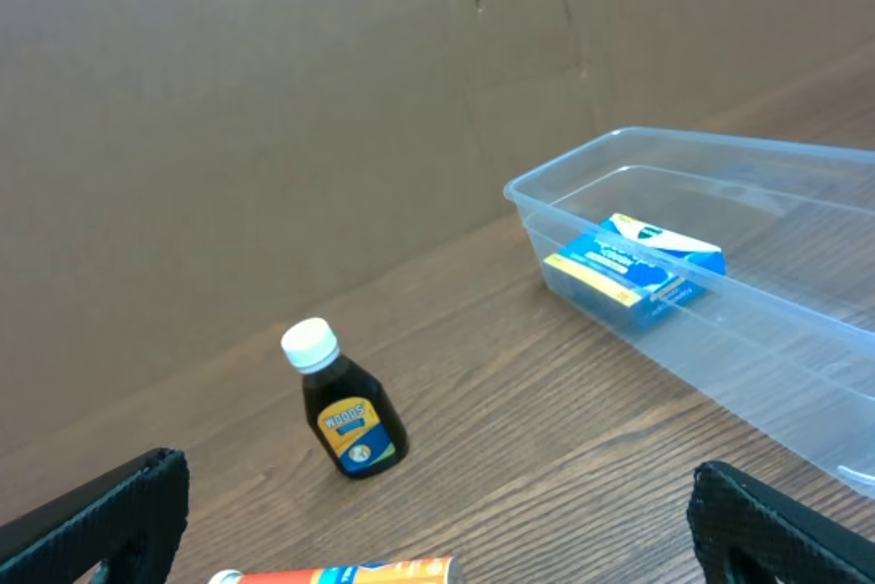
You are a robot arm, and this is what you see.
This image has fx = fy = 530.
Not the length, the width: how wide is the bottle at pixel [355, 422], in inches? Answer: 1.9in, roughly.
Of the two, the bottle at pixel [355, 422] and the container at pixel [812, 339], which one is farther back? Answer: The bottle sits farther back.
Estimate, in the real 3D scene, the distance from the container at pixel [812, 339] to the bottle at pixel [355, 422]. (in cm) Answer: About 24.0cm apart.
